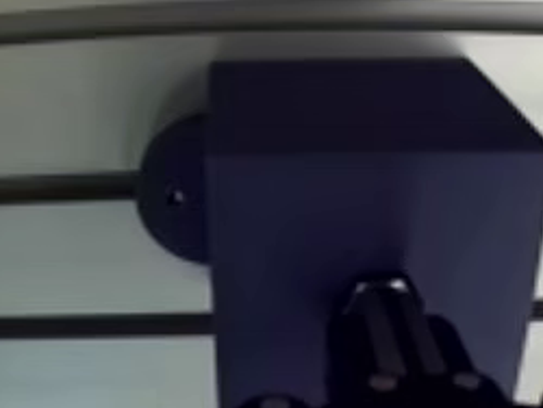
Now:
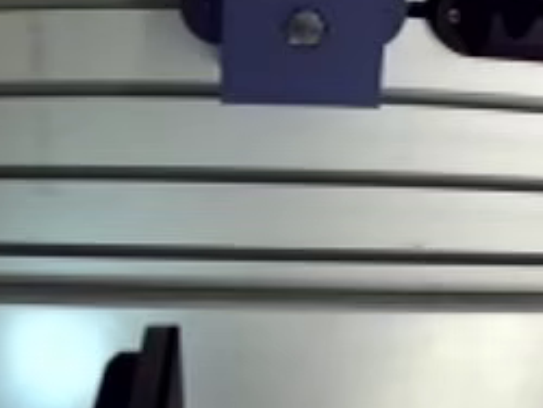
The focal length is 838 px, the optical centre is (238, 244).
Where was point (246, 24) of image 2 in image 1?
[260, 304]
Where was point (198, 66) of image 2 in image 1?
[175, 287]
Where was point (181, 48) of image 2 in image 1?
[143, 261]
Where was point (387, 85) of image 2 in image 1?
hidden
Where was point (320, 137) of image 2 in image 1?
hidden
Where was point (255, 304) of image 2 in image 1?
out of view
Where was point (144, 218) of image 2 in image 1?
out of view
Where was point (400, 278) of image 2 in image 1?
out of view
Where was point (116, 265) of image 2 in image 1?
out of view
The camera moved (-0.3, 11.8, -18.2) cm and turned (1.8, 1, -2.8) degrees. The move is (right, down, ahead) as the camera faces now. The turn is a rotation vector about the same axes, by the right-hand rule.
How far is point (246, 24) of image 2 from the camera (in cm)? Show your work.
Same point in image 1: (260, 304)
Lens distortion: too large to triangulate
Depth ≈ 36.7 cm
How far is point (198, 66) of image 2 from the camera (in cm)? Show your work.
Same point in image 1: (175, 287)
Lens distortion: small
With the camera's turn undone = (175, 287) rotated by (-1.8, -1, 2.8) degrees = (157, 310)
Shift in y = 310 − 66 = 244 px
Pixels from centre = 310 − 244 = 66 px
Depth = (focal length × move down − pixels from centre × move ahead) / shift = (838 × 11.8 − 66 × (-18.2)) / 244 = (9888.4 − (-1201.2)) / 244 = 11089.6 / 244 = 45.4 cm
